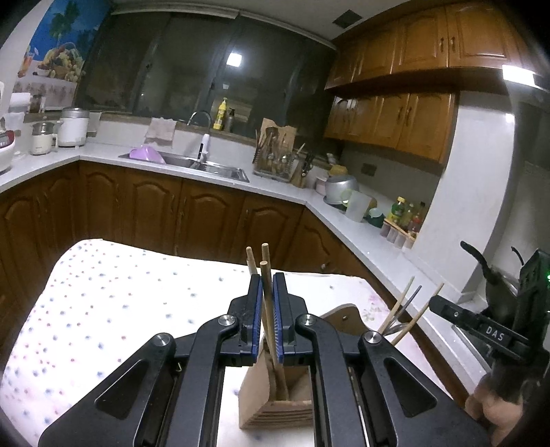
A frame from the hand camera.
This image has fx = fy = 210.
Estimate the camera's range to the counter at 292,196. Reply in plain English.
The camera is 1.2 metres from the counter at 292,196.
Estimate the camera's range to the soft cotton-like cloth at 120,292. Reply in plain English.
The camera is 0.3 metres from the soft cotton-like cloth at 120,292.
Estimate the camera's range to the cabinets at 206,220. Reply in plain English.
The camera is 1.2 metres from the cabinets at 206,220.
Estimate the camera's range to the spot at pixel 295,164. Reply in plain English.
The camera is 1.6 metres from the spot at pixel 295,164.
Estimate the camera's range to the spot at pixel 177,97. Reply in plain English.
The camera is 1.4 metres from the spot at pixel 177,97.
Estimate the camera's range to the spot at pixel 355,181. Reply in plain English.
The camera is 1.3 metres from the spot at pixel 355,181.
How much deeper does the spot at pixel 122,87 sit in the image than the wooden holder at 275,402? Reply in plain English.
By about 1.1 metres.
